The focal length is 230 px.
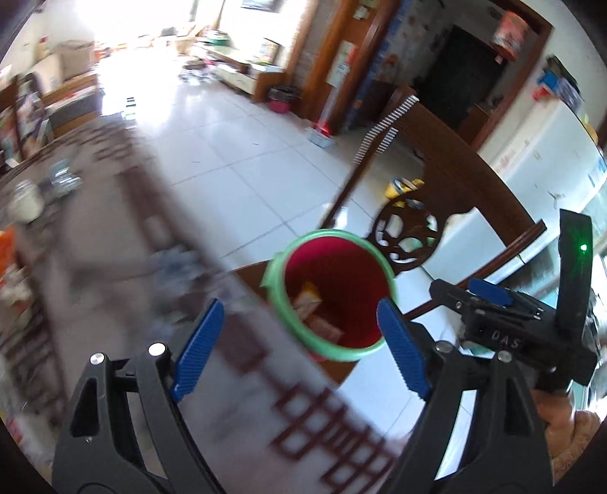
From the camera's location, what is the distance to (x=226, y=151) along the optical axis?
158.4cm

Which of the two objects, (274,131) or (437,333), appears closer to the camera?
(437,333)

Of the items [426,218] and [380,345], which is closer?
[380,345]

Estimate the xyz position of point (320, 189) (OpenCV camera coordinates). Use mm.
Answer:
(132, -349, 1633)

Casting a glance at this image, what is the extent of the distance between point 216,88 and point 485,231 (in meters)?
2.98

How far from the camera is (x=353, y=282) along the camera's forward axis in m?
0.53

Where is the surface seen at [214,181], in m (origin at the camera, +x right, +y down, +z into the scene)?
(-0.551, -0.361, 1.376)

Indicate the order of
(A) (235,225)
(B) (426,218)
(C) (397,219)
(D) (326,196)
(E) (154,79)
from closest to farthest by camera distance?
(B) (426,218) → (C) (397,219) → (A) (235,225) → (D) (326,196) → (E) (154,79)

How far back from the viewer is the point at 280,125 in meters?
2.02

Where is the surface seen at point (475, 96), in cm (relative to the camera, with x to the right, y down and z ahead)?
(255.1, -208.4, 223.0)

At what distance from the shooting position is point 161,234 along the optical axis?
10.35 inches

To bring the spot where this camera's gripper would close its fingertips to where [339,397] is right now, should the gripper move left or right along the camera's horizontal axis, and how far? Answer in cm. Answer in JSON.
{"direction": "right", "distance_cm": 4.3}

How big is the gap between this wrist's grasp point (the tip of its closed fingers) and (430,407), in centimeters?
9.5

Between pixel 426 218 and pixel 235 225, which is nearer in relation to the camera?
pixel 426 218

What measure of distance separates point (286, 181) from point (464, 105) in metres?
3.08

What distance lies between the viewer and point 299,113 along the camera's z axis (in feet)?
7.32

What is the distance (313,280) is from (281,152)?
1.44 metres

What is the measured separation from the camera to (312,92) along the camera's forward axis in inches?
78.47

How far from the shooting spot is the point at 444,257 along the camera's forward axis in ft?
4.42

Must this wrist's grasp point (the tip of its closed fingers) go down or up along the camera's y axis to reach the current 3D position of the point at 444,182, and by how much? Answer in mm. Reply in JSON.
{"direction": "up", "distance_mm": 152}

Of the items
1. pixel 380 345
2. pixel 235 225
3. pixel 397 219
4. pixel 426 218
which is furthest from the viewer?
pixel 235 225

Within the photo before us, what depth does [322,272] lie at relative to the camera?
542mm

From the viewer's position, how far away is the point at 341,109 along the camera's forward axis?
1.93 m

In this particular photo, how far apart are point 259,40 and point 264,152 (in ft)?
6.15

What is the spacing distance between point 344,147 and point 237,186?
1.21m

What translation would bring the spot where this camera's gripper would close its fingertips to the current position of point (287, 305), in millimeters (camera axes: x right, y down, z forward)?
(-21, 65, 209)

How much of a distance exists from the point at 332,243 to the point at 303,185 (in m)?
1.19
